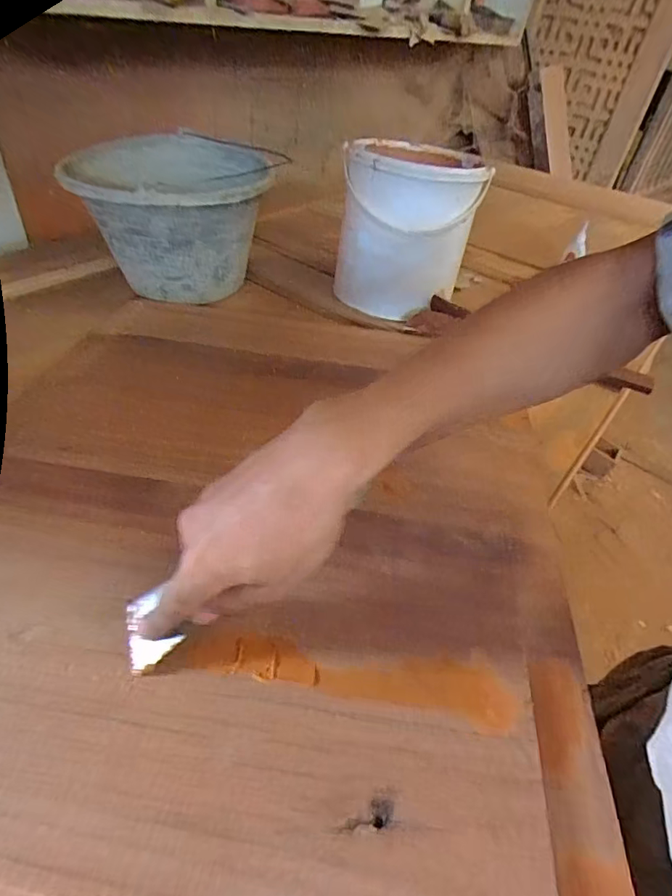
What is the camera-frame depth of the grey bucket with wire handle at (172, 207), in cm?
66.6
